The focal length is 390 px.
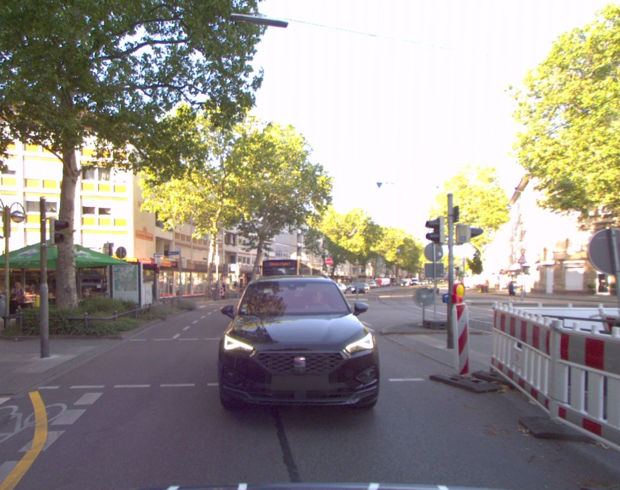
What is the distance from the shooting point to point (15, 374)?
6161 mm

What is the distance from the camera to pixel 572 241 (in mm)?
47027

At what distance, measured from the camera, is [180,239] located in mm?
41655

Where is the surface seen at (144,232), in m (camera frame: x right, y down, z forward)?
(-14.98, -1.17, 33.04)

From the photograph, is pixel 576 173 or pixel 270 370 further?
pixel 576 173

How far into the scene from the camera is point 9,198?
26.7m

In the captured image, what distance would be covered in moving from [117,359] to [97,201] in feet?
86.5

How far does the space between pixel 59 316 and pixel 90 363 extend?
327 centimetres

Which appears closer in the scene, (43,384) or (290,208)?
(43,384)

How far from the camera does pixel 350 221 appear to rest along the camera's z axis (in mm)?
77329

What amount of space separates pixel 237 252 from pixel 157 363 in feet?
170

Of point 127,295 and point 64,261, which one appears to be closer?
point 64,261

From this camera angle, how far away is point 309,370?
3.75 meters

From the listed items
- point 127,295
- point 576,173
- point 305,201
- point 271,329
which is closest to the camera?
point 271,329

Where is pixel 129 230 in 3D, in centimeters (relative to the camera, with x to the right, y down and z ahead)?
(-1535, -132, 3083)

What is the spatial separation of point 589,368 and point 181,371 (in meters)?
5.97

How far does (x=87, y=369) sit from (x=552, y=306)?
2623cm

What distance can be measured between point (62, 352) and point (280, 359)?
24.2 feet

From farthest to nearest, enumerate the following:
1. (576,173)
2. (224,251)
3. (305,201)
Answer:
(224,251) > (305,201) > (576,173)

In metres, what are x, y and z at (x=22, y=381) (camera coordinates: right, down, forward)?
(-5.06, 2.35, 5.84)

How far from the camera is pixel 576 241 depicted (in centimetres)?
4680

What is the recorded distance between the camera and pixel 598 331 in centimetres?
507

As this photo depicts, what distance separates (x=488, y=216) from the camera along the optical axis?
56774 millimetres
